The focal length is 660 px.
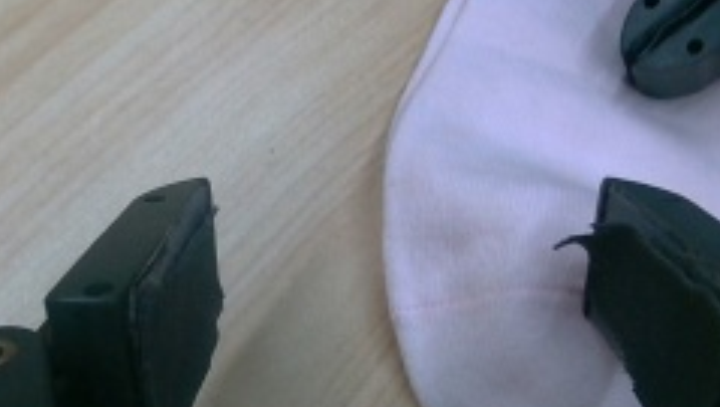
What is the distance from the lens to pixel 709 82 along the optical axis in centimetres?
14.8

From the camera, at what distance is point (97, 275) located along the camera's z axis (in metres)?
0.071

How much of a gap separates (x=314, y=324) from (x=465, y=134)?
4.7cm

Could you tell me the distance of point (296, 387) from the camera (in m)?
0.113

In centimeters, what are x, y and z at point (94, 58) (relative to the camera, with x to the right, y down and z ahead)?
(-5.8, -3.2, 14.4)

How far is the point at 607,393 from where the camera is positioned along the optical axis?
0.355ft

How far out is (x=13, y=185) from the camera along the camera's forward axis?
127 mm

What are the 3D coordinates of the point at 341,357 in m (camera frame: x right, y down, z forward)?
(-0.003, 0.028, 0.117)

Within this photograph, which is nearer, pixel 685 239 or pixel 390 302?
pixel 685 239

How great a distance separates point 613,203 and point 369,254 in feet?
0.155

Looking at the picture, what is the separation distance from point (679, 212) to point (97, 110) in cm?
11.2

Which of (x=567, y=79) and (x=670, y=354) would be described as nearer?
(x=670, y=354)

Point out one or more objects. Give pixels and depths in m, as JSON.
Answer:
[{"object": "pink sock", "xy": [564, 221], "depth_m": 0.117}]

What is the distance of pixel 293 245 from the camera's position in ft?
0.417

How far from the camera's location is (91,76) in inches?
5.58

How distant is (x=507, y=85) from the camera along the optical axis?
0.141 meters

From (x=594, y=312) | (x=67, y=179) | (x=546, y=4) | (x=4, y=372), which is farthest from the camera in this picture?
(x=546, y=4)

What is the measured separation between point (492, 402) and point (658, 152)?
0.066 metres
